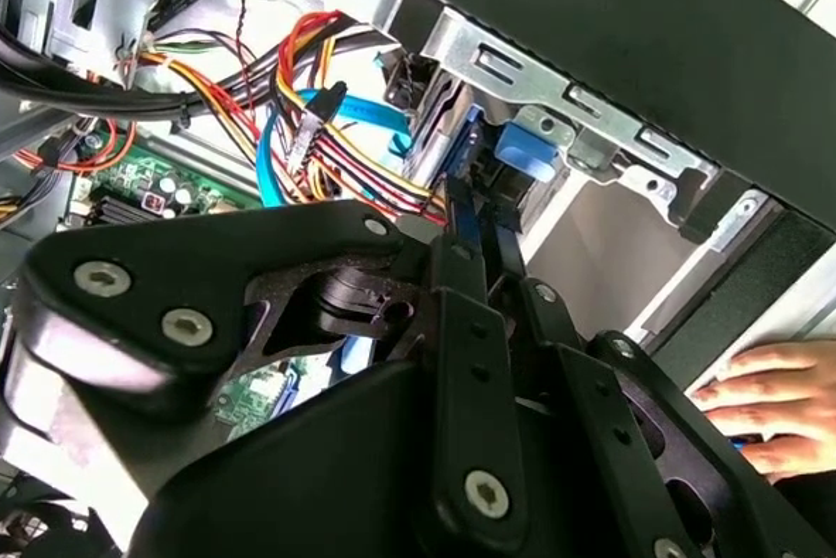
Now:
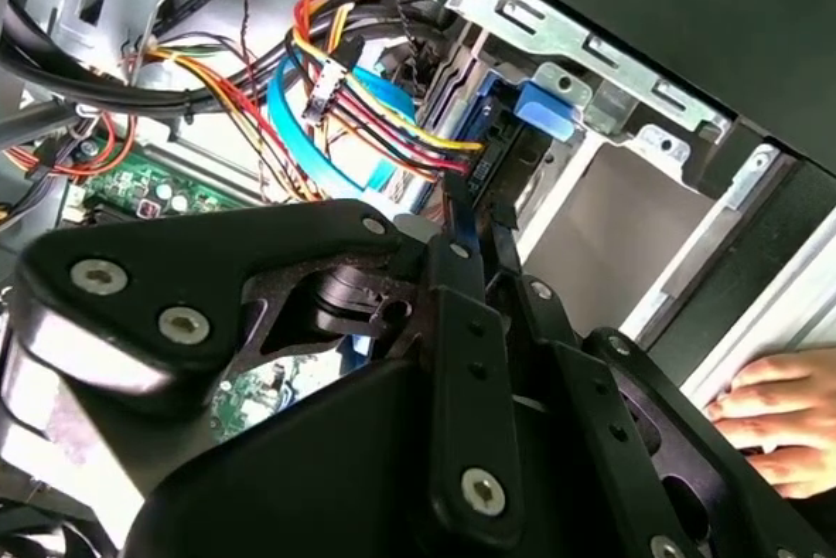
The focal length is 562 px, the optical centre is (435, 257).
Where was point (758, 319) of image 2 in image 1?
hidden
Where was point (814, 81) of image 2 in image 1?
[804, 132]
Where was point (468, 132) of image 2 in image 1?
[453, 161]
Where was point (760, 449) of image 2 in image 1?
[757, 438]
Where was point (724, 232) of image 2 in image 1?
[709, 273]
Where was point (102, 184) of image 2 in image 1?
[107, 176]
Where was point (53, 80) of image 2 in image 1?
[48, 95]
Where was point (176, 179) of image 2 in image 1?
[179, 171]
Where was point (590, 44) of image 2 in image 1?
[570, 94]
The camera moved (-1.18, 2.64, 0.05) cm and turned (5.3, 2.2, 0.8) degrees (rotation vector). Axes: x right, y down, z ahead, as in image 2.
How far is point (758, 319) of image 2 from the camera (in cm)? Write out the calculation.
Same point in image 1: hidden, so can't triangulate
Depth ≈ 38.7 cm
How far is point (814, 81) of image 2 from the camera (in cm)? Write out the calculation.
Same point in image 1: (804, 132)
Lens distortion: small
Corrected for the turn = (804, 132) rotated by (-5.3, -2.2, -0.8) degrees = (767, 183)
Disparity in y = 183 - 81 = 102 px
Pixels from centre = 183 - 257 = -74 px
Depth = (focal length · move down - pixels from centre · move ahead) / disparity = (562 · 2.64 - (-74) · 0.05) / 102 = (1483.68 - (-3.7)) / 102 = 1487.38 / 102 = 14.6 cm
